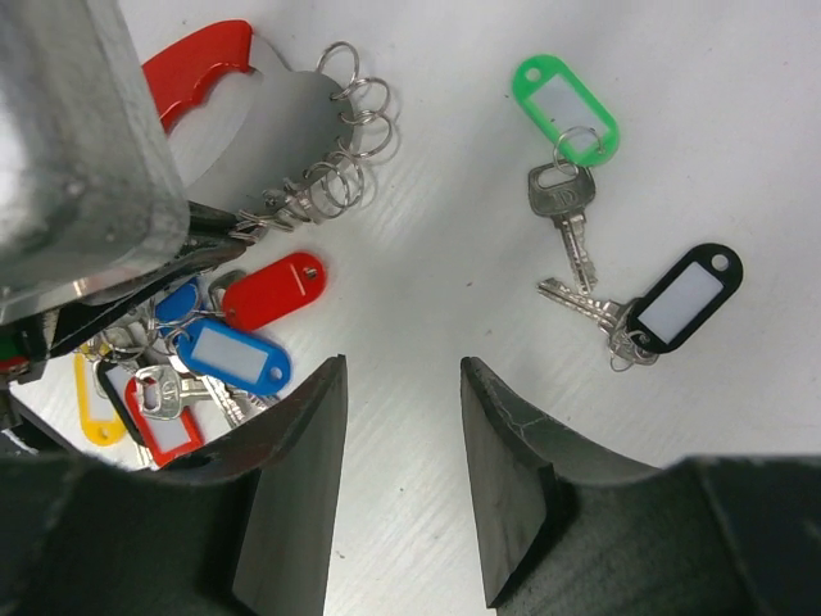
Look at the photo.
The green-tagged key at <557, 102>, as compared with the red handle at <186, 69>, is found further to the right in the image.
Decreasing the gripper's distance from the black-tagged key at <702, 281> requires a lateral move to the right.
Considering only the image's vertical axis, the way the red-tagged key at <286, 285> lies from the red handle is down.
the way the red-tagged key at <286, 285> has to move sideways to be horizontally centred in the shot: right.
